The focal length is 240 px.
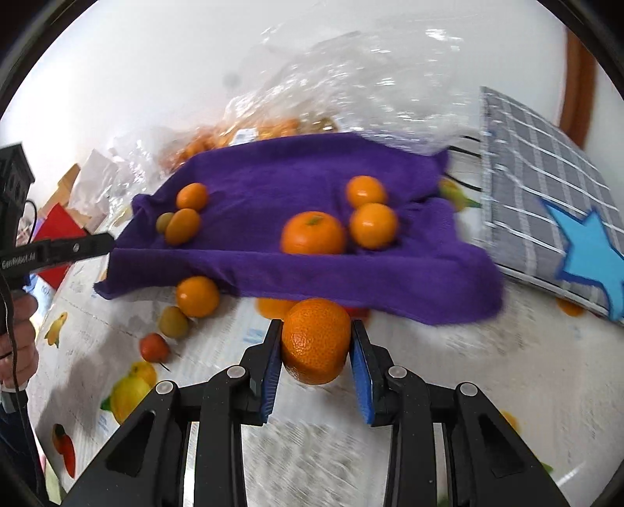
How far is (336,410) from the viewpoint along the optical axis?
0.115m

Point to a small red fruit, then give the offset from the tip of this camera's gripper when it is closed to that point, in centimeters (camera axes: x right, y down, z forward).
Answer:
(155, 347), offset (-11.8, 2.3, 0.9)

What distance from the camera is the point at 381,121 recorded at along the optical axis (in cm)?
25.3

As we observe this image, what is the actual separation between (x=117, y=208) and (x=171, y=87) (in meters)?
0.302

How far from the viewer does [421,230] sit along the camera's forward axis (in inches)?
7.01

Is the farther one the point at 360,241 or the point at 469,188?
the point at 469,188

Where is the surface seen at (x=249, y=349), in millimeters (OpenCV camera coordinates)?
(-27, 34, 92)

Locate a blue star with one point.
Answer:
(590, 251)

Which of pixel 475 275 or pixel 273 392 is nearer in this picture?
pixel 273 392

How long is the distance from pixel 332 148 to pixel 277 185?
85 mm

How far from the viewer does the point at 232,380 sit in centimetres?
7.2

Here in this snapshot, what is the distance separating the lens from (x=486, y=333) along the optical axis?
0.123 metres

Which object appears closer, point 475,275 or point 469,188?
point 475,275

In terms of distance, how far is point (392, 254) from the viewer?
0.550 feet

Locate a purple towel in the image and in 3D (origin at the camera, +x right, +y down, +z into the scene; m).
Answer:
[312, 269], at (-0.002, 0.002, 0.143)

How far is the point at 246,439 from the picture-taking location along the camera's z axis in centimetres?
10.8

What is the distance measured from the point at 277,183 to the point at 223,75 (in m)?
0.323

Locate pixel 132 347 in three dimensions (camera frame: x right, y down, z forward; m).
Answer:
(-0.162, 0.072, 0.156)

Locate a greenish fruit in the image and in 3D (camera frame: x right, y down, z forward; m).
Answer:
(174, 322), at (-0.105, 0.042, 0.151)

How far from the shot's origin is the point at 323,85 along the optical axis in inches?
11.87

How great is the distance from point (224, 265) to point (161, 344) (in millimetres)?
78
